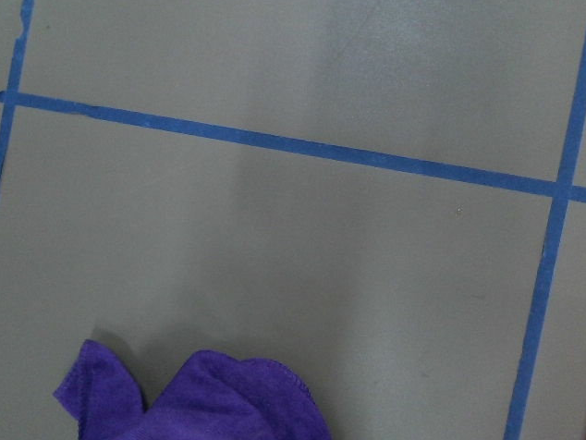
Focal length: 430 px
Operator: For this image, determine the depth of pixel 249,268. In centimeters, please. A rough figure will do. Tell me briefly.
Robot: Close to 30 centimetres.
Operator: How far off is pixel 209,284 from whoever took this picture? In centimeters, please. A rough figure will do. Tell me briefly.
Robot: Depth: 31 centimetres.
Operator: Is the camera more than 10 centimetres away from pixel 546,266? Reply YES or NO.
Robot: YES.
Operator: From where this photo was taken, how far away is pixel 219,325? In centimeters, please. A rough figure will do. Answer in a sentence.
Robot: It's 31 centimetres away.
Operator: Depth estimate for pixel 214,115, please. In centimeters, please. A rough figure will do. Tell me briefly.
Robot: 31 centimetres, roughly.
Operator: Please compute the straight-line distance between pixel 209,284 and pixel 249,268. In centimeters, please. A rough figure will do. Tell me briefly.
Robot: Roughly 3 centimetres.
